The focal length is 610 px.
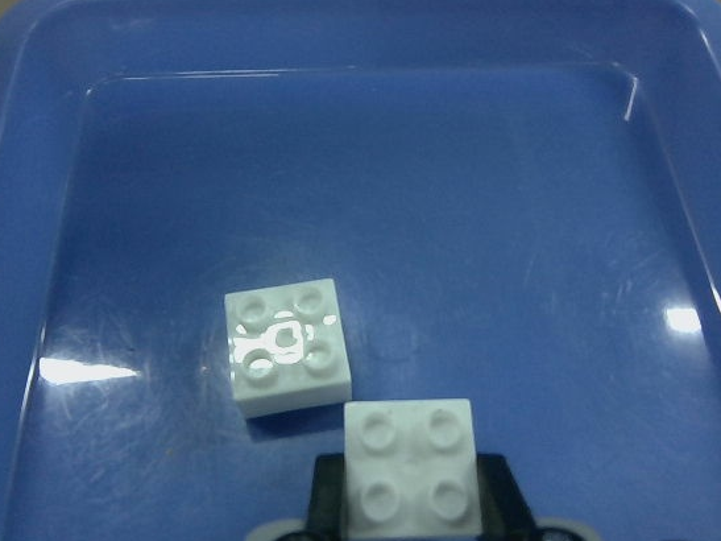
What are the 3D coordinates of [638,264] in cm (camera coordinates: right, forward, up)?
(9.4, 20.3, 0.2)

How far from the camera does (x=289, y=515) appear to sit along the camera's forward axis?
165mm

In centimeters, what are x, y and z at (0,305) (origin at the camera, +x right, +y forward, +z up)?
(-10.6, 18.1, -1.0)

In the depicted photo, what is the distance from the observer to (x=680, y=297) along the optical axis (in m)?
0.198

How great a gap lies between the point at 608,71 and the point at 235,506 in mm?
213

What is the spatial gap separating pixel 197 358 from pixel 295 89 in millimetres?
114

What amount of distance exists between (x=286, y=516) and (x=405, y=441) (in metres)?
0.045

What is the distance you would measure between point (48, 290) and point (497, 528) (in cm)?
15.6

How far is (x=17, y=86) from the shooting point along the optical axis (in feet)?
0.671

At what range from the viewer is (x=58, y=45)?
0.222 m

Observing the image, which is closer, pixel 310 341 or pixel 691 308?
pixel 310 341

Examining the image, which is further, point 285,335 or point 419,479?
point 285,335

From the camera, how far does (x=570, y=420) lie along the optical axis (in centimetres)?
17.8

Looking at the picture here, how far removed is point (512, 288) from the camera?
0.199 m

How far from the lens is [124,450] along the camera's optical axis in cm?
17.4

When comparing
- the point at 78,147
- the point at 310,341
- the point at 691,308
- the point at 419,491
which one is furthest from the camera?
the point at 78,147

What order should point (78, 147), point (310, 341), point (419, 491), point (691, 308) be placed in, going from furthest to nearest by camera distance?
point (78, 147), point (691, 308), point (310, 341), point (419, 491)

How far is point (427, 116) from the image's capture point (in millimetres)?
233

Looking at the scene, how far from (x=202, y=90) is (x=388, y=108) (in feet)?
0.239

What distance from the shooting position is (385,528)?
13.5 cm

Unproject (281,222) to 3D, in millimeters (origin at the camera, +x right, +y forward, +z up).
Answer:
(-27, 211, 17)

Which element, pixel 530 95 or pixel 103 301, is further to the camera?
pixel 530 95

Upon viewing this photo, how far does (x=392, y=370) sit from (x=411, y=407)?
3.8 centimetres
